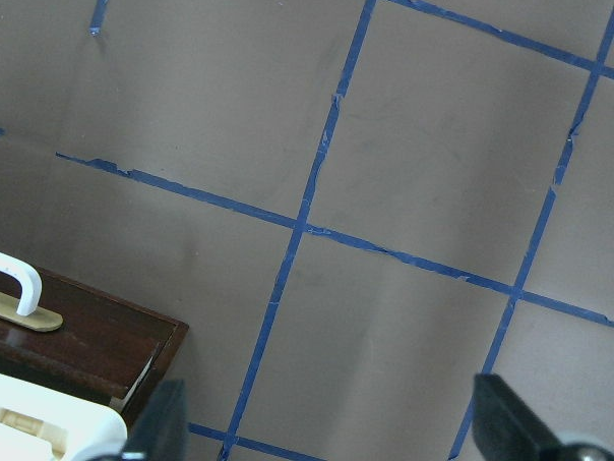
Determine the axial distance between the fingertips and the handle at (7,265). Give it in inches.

6.0

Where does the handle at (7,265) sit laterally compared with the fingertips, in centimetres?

19.9 left

